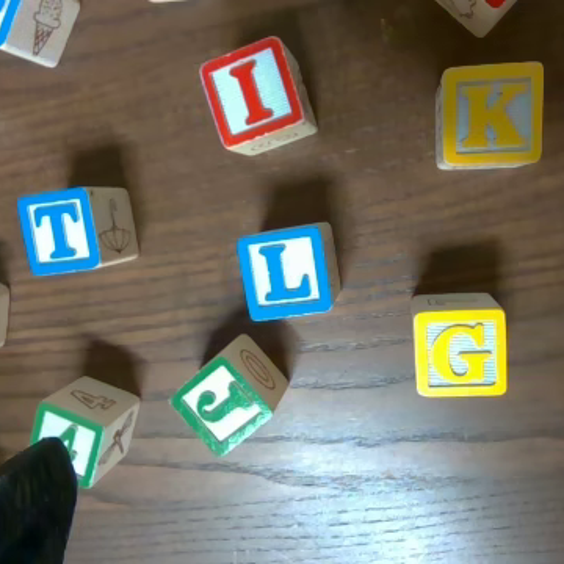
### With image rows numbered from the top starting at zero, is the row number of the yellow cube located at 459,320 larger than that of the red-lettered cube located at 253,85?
yes

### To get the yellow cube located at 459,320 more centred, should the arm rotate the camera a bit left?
no

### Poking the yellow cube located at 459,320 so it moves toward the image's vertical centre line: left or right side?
right

